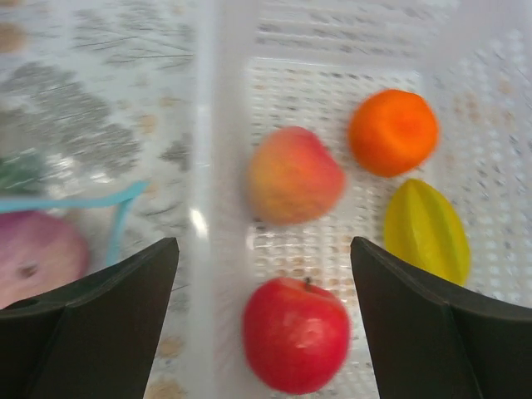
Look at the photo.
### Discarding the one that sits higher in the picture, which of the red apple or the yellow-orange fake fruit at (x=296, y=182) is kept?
the red apple

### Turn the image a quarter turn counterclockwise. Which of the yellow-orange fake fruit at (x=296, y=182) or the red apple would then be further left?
the yellow-orange fake fruit

